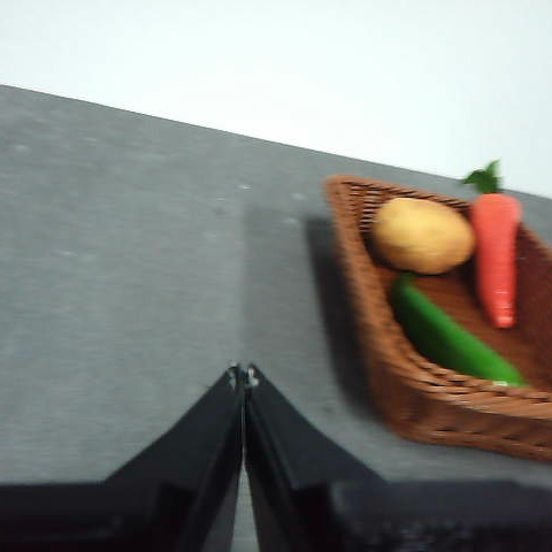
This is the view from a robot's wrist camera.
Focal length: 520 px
How much jaw opening does the tan potato located at (423, 236) require? In cm, please.
6.2cm.
Quick question, how long is the tan potato located at (423, 236)? In cm, please.
9.1cm.
Give the 3D distance separating the orange carrot located at (496, 255) and the tan potato located at (423, 236). In cm, please.
6.9cm.
The tan potato located at (423, 236) and the pepper located at (452, 339): which of them is farther from the lens?
The tan potato.
